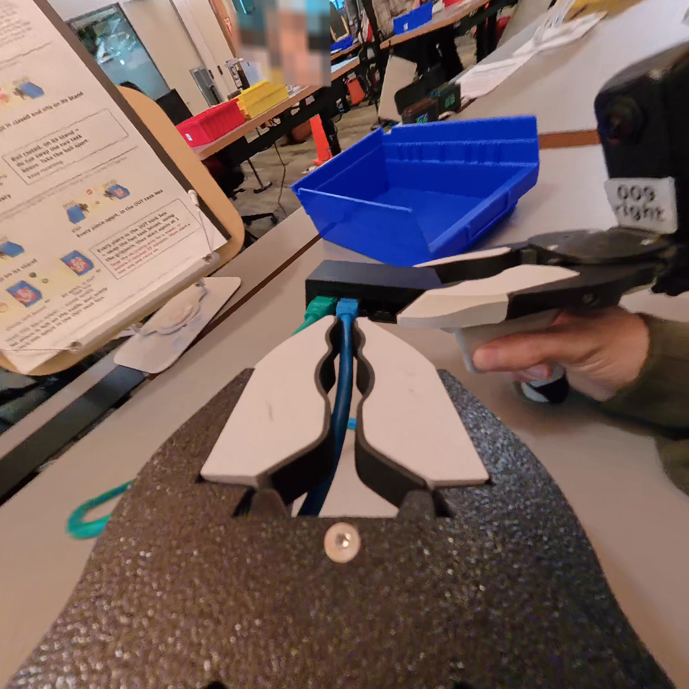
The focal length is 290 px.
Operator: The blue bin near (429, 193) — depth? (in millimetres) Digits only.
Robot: 515
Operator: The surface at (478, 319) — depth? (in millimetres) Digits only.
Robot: 152
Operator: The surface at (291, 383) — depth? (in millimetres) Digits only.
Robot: 88
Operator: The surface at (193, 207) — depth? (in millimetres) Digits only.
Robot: 396
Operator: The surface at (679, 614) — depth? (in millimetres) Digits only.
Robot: 148
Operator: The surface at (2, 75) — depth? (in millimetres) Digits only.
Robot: 322
